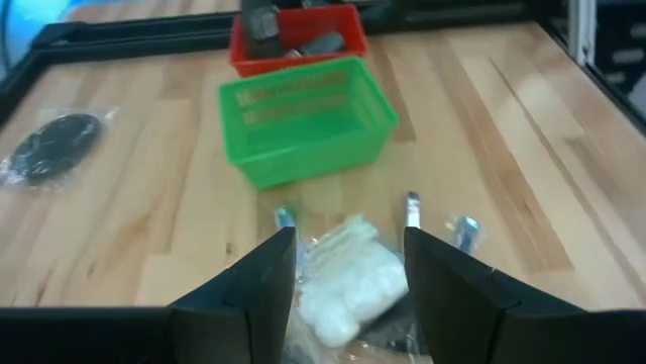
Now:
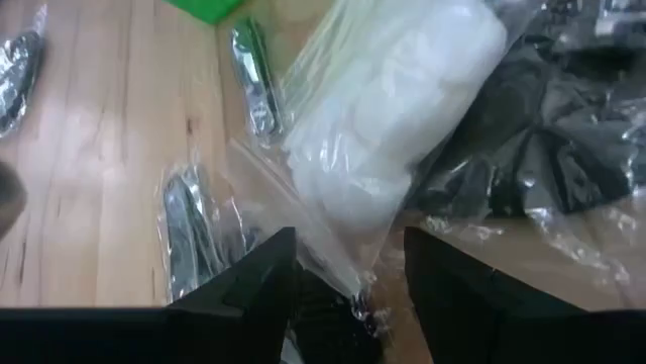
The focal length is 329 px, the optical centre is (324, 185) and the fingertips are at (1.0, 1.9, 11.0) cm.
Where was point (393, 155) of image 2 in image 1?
[355, 315]
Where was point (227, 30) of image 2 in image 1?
[270, 202]
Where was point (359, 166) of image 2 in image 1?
[340, 315]
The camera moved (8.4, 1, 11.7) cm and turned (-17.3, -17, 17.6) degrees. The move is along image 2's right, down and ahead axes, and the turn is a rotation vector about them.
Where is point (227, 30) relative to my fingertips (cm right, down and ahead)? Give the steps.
Match in image 1: (270, 202)
Lens distortion: small
Without the rotation = (270, 202) rotated by (17.3, 17, -17.6) degrees = (360, 103)
Shift in x = 360 - 227 = 133 px
Pixels from centre = 360 - 324 = 36 px
Depth = (focal length × move right - pixels from centre × move ahead) / shift = (329 × 8.4 - 36 × 11.7) / 133 = (2763.6 - 421.2) / 133 = 2342.4 / 133 = 17.6 cm
Right of the camera = (x - centre x) × depth / focal length = (227 - 324) × 17.6 / 329 = -5.2 cm
Down from the camera = (y - centre y) × depth / focal length = (30 - 185) × 17.6 / 329 = -8.3 cm
Offset = (right, down, depth) - fingertips = (-5.2, -8.3, 17.6) - (1.0, 1.9, 11.0) = (-6.2, -10.2, 6.6) cm
Between the fingers? no
